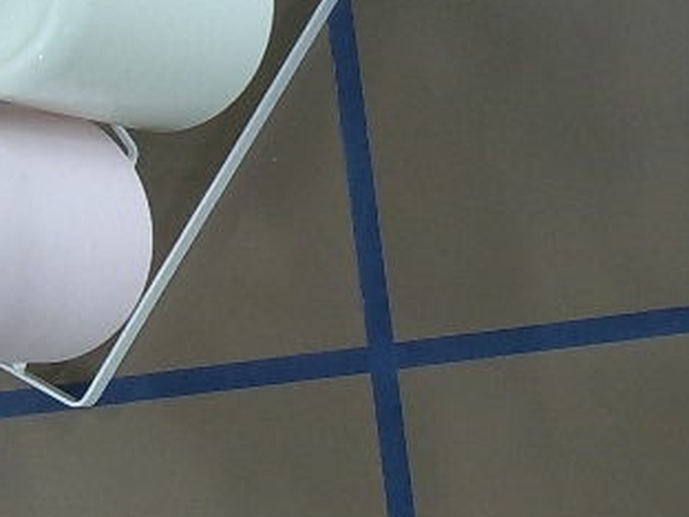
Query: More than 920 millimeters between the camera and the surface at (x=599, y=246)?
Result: No.
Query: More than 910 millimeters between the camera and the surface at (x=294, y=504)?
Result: No.
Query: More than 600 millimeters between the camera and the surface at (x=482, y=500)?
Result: No.
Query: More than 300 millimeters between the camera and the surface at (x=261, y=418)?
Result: Yes.
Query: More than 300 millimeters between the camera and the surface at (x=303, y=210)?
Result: Yes.
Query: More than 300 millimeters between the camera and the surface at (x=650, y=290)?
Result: Yes.
